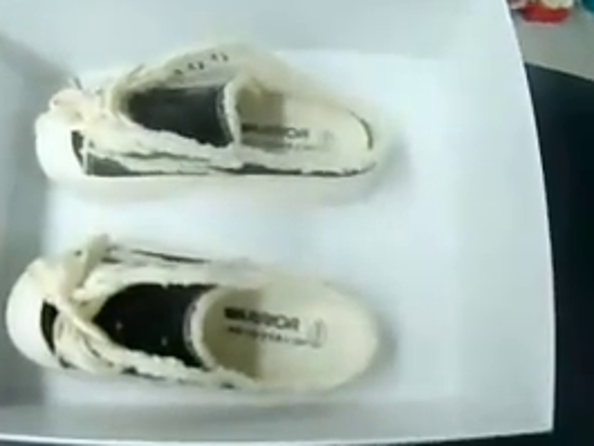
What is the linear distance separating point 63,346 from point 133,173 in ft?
0.424

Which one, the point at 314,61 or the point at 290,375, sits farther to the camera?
the point at 314,61

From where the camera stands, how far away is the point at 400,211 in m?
0.356

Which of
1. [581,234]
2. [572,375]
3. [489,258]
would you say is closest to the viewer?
[489,258]

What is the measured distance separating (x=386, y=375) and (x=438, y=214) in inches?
5.08

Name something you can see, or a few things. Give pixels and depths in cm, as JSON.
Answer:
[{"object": "white box", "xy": [492, 252], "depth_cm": 28.9}]

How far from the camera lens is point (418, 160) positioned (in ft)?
1.205

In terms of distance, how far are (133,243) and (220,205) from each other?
0.240ft

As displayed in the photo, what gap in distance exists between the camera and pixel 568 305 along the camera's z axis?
34.4cm

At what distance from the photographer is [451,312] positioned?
336mm

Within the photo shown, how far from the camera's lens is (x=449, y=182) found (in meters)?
0.362

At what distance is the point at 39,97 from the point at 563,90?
0.477 metres

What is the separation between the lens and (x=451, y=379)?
323 mm

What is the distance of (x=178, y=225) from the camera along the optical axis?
0.355 metres

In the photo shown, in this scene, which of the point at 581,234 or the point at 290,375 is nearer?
the point at 290,375

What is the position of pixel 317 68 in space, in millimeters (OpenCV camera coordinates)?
(16, -132, 388)

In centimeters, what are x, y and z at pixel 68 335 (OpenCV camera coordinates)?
(-14.3, 6.3, 26.6)

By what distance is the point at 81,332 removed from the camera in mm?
261
